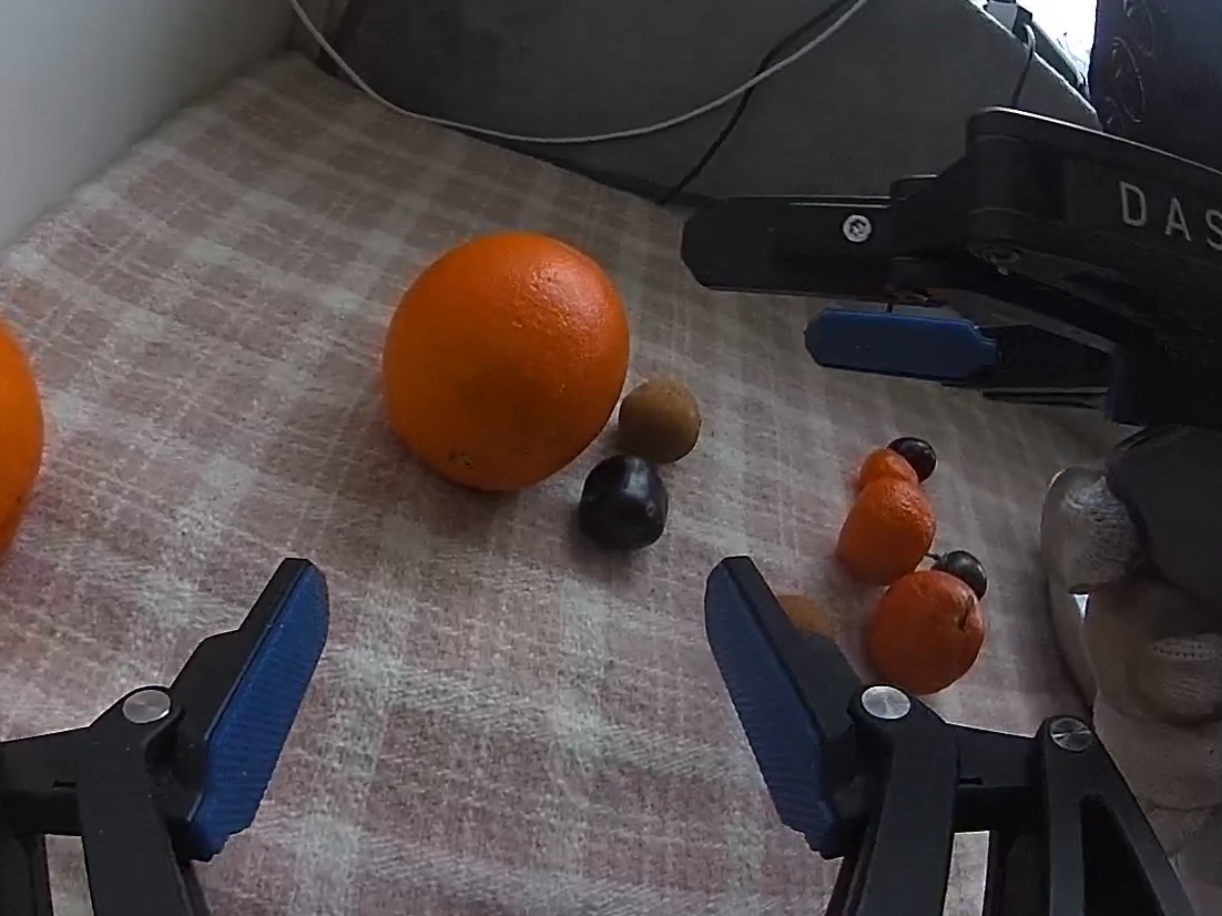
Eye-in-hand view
What's the grasp width for the smooth large orange at (506,341) (centimeters)? Just the number.
6.1
